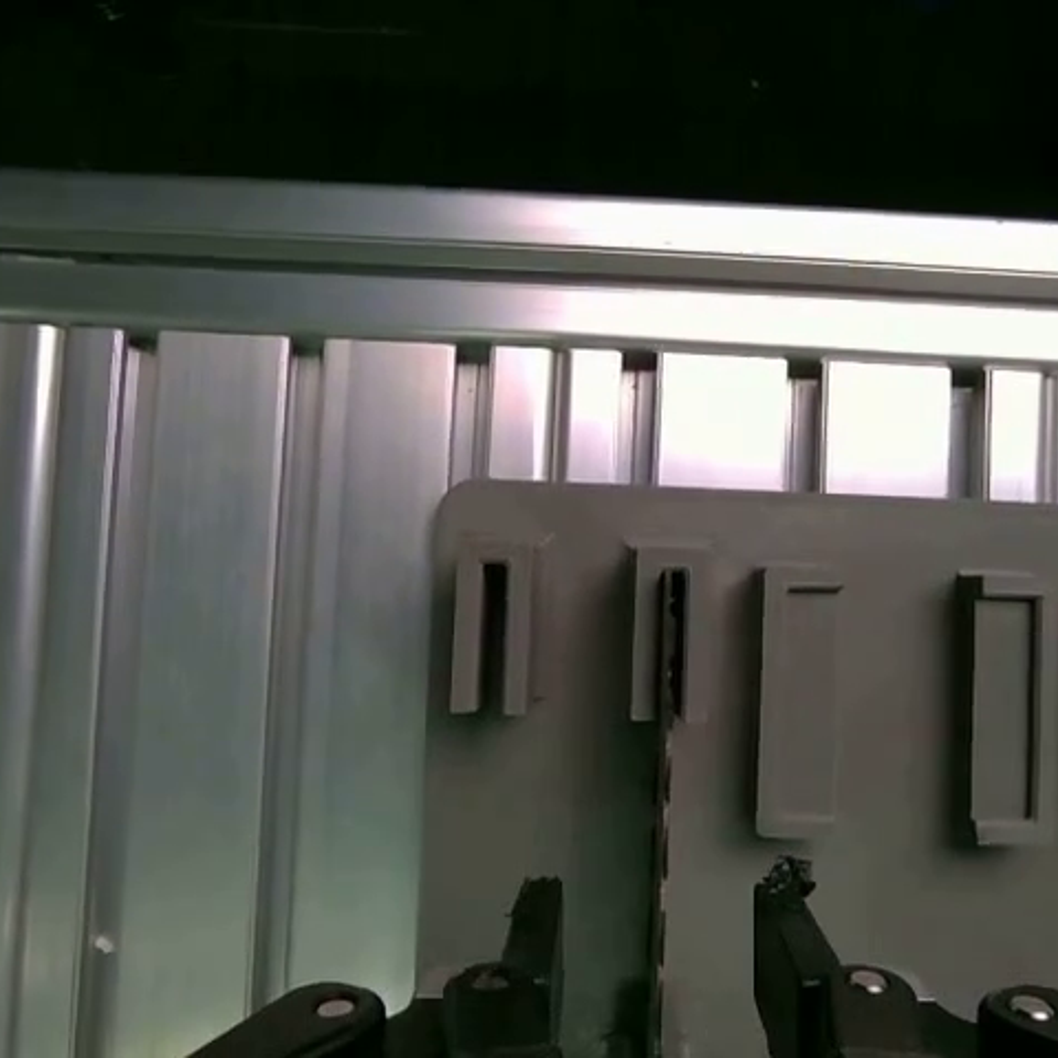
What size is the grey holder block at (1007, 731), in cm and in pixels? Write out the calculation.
Real size ≈ 5.8 cm
Edges: (1007, 574), (1007, 845)
Size in pixels = 845 − 574 = 271 px
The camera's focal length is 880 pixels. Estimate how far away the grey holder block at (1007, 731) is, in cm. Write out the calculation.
Distance = focal length × real size ÷ size in pixels = 880 × 5.8 ÷ 271 = 18.8 cm
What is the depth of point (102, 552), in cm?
20.2
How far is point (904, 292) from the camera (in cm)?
20.9
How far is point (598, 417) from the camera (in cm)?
20.6
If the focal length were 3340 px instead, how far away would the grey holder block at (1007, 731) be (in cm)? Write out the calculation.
Distance = focal length × real size ÷ size in pixels = 3340 × 5.8 ÷ 271 = 71.5 cm
